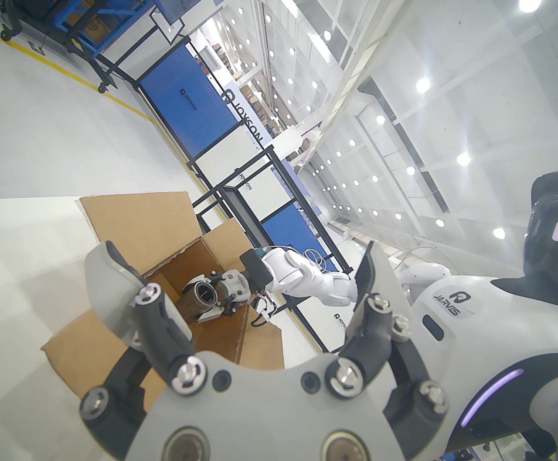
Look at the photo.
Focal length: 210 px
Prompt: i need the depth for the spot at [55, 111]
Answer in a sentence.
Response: The spot at [55, 111] is at a depth of 53.8 inches.

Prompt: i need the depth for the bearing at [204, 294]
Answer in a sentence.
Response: The bearing at [204, 294] is at a depth of 15.4 inches.

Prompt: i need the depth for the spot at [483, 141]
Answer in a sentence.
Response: The spot at [483, 141] is at a depth of 138.6 inches.

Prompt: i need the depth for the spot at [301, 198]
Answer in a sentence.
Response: The spot at [301, 198] is at a depth of 44.1 inches.

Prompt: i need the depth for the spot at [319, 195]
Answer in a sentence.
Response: The spot at [319, 195] is at a depth of 262.4 inches.

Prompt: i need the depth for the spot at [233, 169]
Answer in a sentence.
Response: The spot at [233, 169] is at a depth of 123.6 inches.

